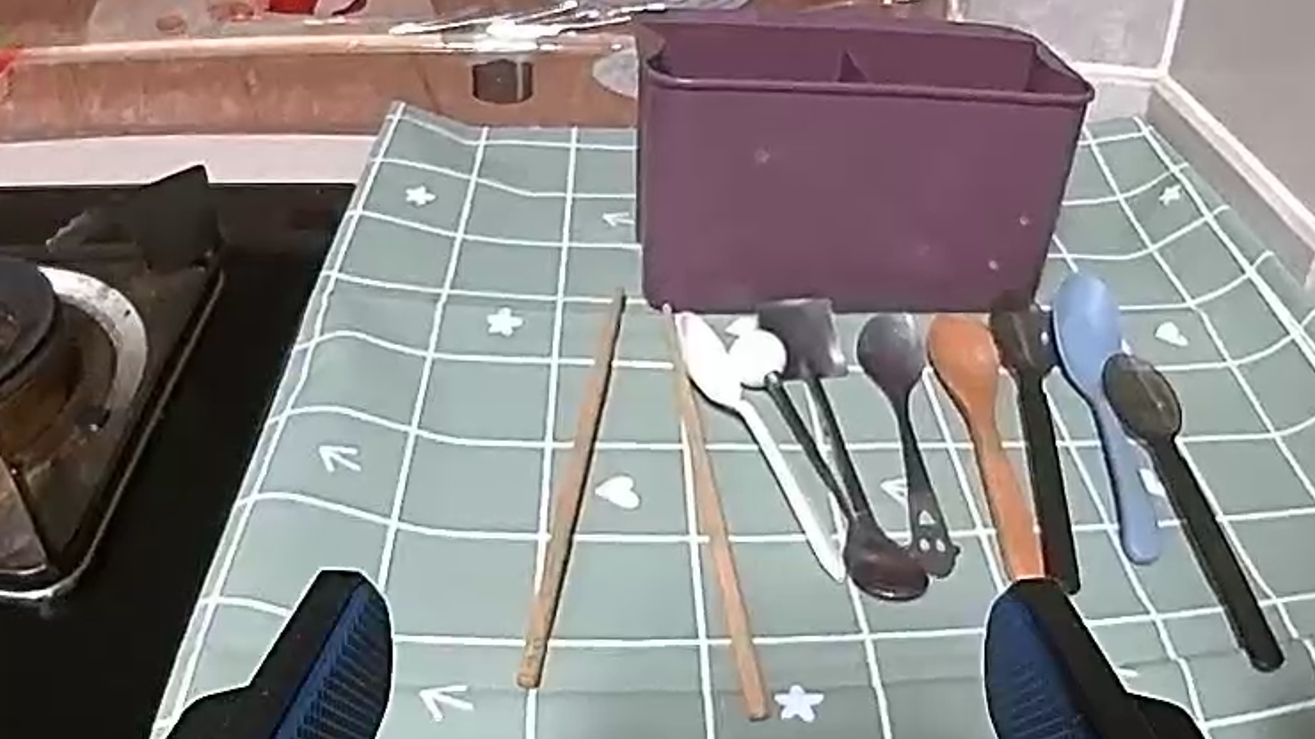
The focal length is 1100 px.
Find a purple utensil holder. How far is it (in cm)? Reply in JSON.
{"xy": [860, 158], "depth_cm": 43.2}
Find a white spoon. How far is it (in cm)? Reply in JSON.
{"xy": [713, 366], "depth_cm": 43.0}
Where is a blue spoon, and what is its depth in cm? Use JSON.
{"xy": [1088, 325], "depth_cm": 44.7}
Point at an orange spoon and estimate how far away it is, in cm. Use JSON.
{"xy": [960, 350], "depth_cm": 44.1}
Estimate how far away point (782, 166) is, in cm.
42.8
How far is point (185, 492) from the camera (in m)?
0.34
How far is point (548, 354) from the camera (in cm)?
43.3
